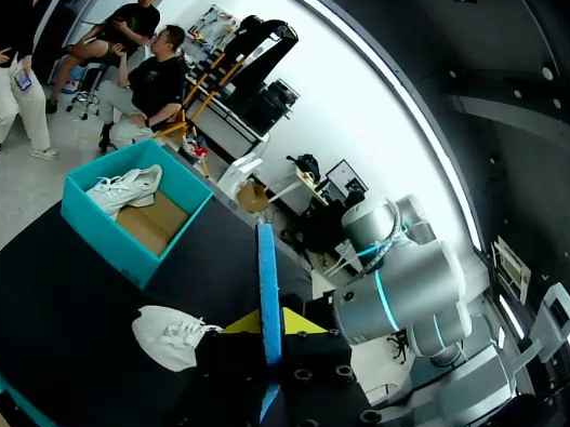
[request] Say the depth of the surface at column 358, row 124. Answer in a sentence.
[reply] The distance between the lens and the surface at column 358, row 124 is 285.4 cm.
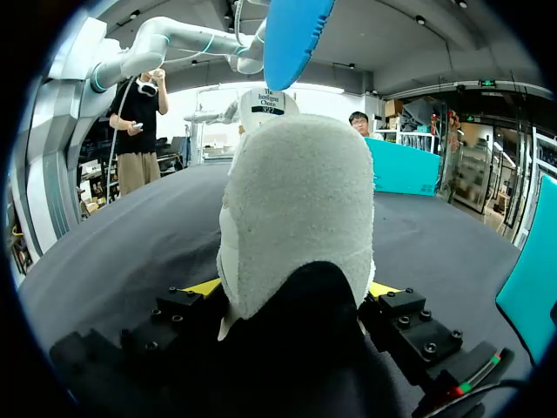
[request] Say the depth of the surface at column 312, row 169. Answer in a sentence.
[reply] The distance between the lens and the surface at column 312, row 169 is 6.0 cm.
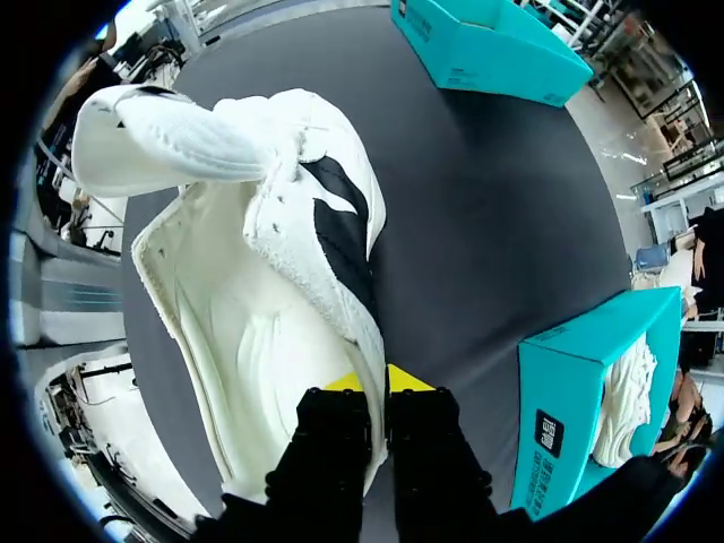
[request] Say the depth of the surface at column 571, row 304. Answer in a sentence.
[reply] The distance between the lens and the surface at column 571, row 304 is 25.8 cm.
